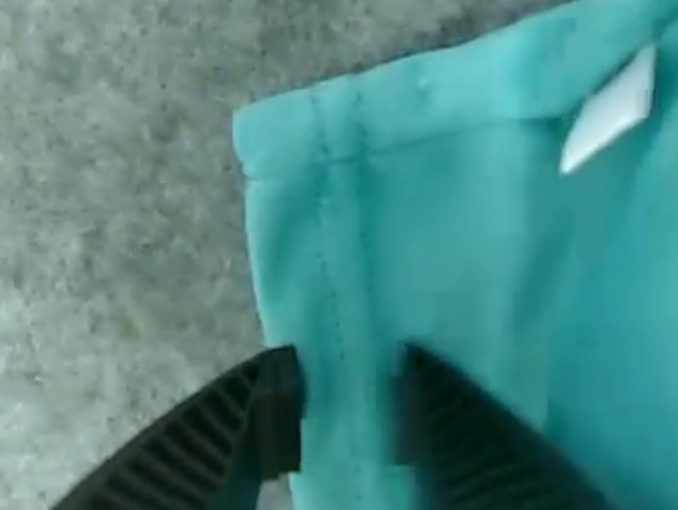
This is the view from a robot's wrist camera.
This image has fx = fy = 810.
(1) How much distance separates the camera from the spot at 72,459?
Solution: Around 0.143 m
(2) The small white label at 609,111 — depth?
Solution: Around 0.115 m
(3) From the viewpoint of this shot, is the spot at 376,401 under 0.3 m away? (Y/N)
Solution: Y
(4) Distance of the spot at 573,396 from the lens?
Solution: Around 0.120 m
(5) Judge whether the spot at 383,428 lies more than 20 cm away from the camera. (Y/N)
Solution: N
